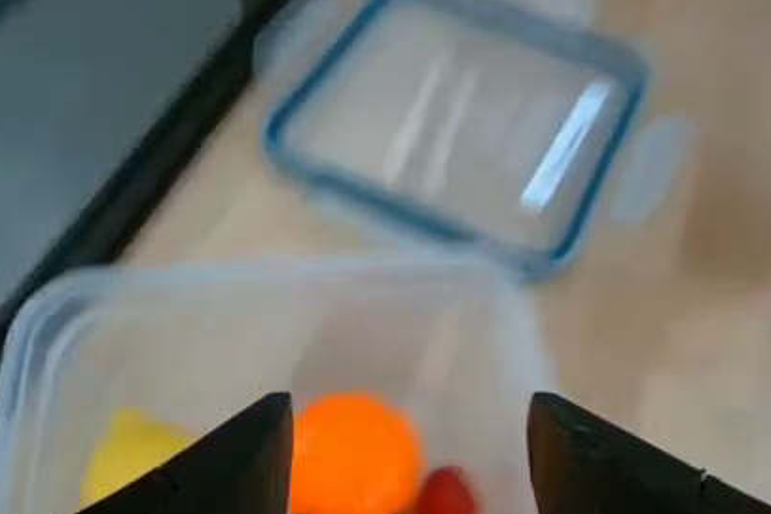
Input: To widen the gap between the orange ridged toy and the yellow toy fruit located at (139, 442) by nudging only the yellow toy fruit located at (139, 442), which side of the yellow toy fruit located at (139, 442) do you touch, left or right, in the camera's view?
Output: Right
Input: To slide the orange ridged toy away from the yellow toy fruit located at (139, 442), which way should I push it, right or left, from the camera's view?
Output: Right
